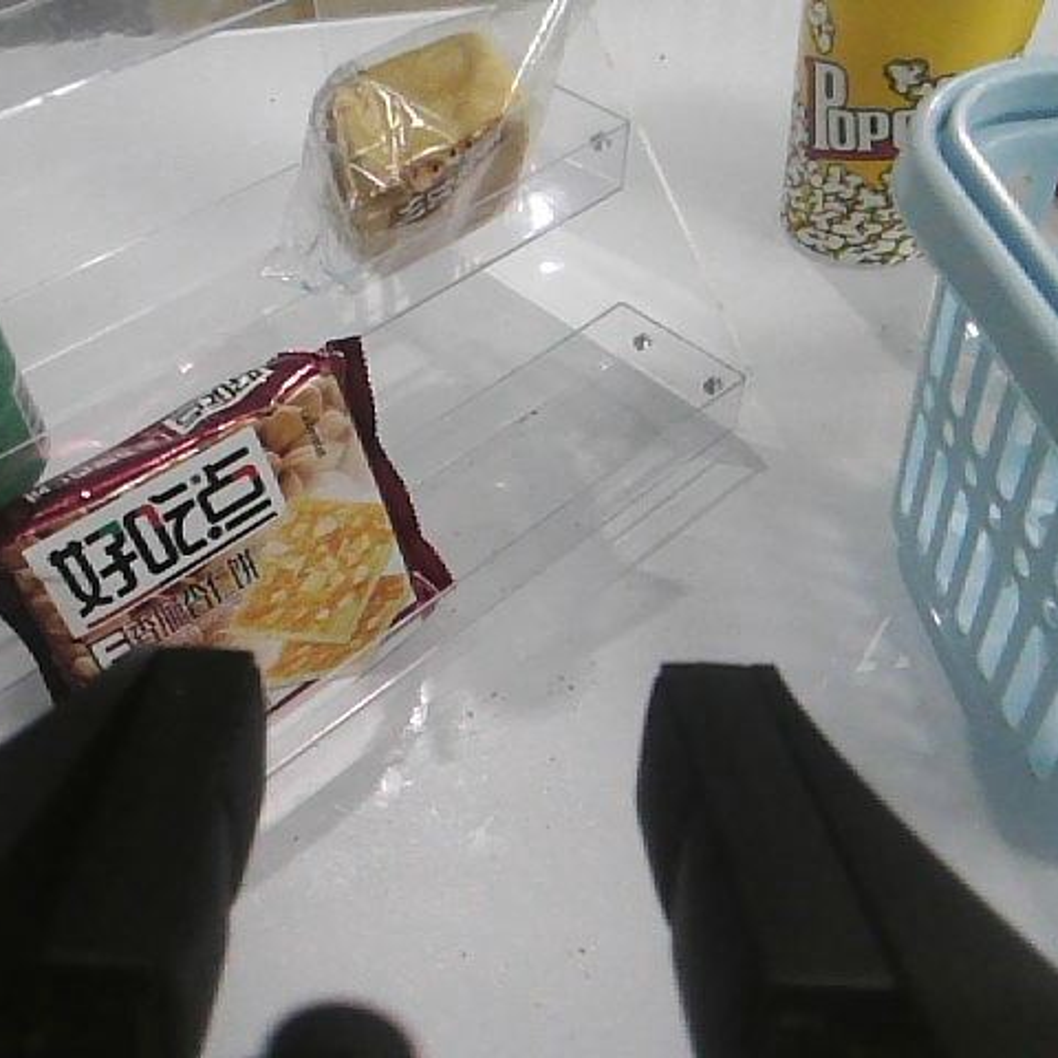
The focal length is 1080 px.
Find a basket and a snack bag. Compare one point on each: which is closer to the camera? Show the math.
Basket: pixel (1028, 494), depth ≈ 31.9 cm
Snack bag: pixel (422, 131), depth ≈ 37.8 cm
Compare the depths: 31.9 < 37.8
Answer: basket
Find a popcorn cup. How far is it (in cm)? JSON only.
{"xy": [878, 56], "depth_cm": 49.4}
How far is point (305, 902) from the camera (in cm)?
36.6
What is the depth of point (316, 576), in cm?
38.1
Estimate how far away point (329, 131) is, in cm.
38.0
